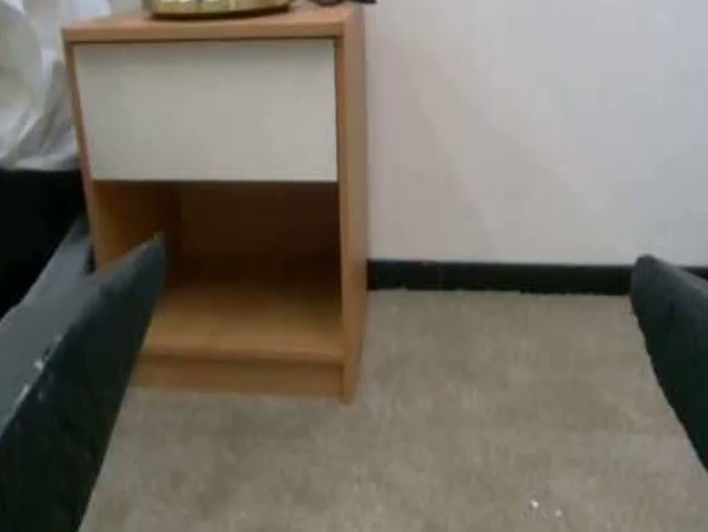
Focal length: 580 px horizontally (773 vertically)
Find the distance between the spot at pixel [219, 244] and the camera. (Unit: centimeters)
115.4 cm.
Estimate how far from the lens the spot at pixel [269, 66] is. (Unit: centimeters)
75.6 cm.
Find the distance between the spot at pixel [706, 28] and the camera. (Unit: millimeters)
985 mm.
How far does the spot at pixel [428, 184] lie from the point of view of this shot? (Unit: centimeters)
112.0 cm.
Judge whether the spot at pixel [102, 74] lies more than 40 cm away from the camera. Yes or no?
Yes.
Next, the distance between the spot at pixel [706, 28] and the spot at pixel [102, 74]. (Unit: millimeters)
983 mm.
